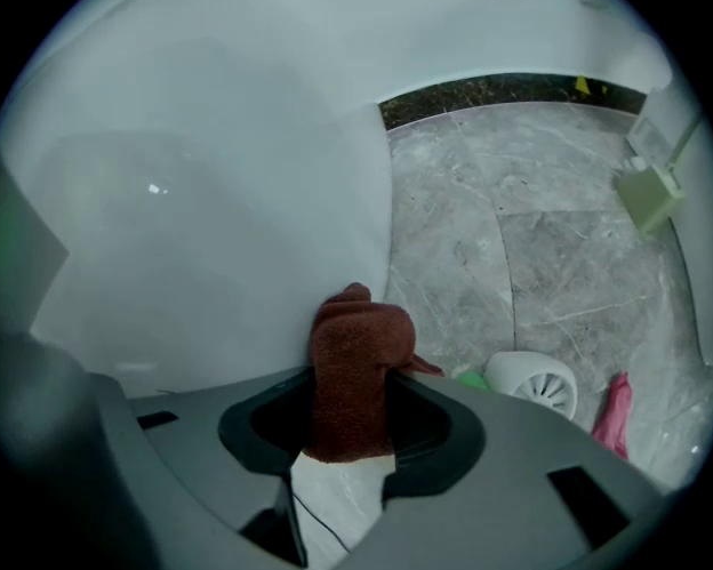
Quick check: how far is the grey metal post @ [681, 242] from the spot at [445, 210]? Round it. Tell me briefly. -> No grey metal post in view, so I can't say.
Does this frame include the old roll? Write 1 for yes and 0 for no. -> 0
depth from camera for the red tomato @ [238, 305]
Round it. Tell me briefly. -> This image doesn't seem to have a red tomato in it.
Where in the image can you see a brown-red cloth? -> [355, 366]
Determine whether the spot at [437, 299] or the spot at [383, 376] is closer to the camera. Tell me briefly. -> The spot at [383, 376] is nearer.
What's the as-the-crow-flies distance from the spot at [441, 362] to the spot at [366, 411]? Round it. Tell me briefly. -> About 23 centimeters.
